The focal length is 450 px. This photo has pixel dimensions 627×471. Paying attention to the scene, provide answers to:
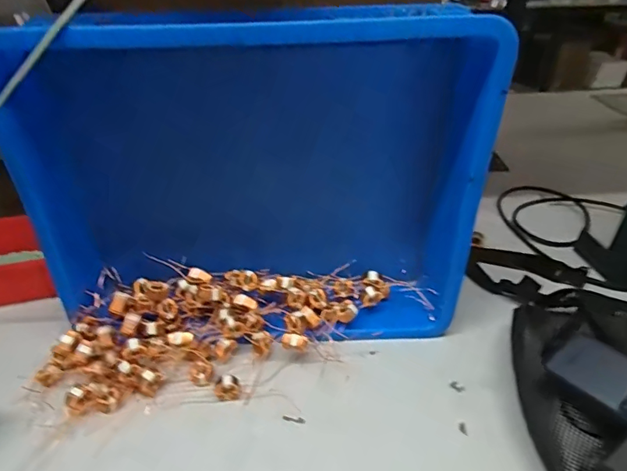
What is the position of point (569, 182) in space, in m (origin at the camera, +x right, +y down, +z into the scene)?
(0.699, -0.140, 1.290)

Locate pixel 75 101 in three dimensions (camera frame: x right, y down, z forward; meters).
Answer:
(-0.208, -0.116, 0.396)

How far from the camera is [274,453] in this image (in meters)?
0.399

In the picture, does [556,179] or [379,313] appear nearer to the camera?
[379,313]

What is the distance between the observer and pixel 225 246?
1.864 feet

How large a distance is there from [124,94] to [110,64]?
0.034m

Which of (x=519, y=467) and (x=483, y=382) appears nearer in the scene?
(x=519, y=467)

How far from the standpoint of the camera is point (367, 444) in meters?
0.413

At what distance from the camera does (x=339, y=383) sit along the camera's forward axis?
1.522 ft

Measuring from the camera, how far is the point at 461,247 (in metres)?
0.462

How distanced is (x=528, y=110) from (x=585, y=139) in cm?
17.0

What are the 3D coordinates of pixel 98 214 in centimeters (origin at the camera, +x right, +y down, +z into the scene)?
(-23.1, -2.2, 47.8)

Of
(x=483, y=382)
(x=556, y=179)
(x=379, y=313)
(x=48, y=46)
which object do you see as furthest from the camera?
(x=556, y=179)

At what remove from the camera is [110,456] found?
0.392 meters

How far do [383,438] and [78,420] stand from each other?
29.3cm

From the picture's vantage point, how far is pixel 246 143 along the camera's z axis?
0.527 m

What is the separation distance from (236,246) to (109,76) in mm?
243

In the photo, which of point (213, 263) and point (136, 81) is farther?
point (213, 263)

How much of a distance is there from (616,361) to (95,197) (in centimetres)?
52.1

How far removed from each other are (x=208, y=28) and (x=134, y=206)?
235 mm

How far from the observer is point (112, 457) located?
391 mm

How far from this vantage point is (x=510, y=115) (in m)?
1.358

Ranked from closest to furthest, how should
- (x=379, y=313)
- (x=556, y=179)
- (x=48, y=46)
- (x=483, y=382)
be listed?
1. (x=48, y=46)
2. (x=483, y=382)
3. (x=379, y=313)
4. (x=556, y=179)
